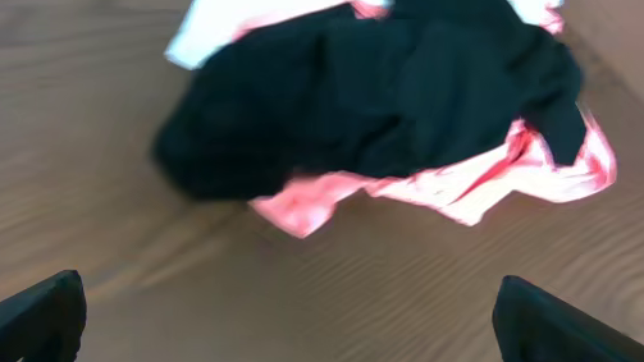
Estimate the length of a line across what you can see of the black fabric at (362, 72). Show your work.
Physical size ≈ 28.1 cm
Endpoints: (188, 92), (567, 50)
Apparent size = √((567 - 188)² + (92 - 50)²) = 381 px
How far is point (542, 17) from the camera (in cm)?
41.5
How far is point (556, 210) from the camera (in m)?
0.347
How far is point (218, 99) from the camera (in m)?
0.294
